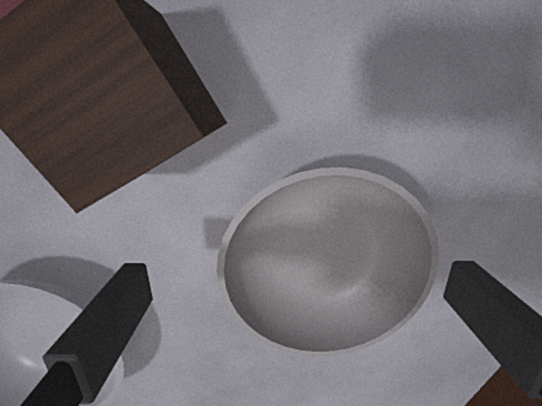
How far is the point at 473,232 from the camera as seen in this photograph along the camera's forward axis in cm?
13.8

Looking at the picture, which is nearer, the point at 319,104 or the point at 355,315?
the point at 319,104

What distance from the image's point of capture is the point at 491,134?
0.121 m

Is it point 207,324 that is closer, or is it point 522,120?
point 522,120

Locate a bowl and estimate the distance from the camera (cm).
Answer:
(30, 338), 15.7 cm

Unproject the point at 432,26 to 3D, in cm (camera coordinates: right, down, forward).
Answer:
(6.3, -6.9, 10.6)

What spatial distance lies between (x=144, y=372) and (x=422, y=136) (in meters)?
0.206

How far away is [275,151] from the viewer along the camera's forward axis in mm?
124

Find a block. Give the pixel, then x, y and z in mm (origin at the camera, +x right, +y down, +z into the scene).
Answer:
[94, 90], at (-46, -29, 72)

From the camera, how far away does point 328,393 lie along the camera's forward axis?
0.180 meters

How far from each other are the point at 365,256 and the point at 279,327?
0.057 metres

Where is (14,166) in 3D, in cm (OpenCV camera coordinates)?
(-11.6, -1.6, 12.6)

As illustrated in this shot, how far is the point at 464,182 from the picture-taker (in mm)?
129

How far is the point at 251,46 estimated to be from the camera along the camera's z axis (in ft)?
0.357

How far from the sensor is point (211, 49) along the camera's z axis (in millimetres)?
109

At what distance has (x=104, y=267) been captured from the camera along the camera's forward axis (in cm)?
14.5

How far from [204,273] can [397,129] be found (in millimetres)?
118

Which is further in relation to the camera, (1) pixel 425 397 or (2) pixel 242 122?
(1) pixel 425 397

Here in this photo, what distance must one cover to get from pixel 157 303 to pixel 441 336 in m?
0.168
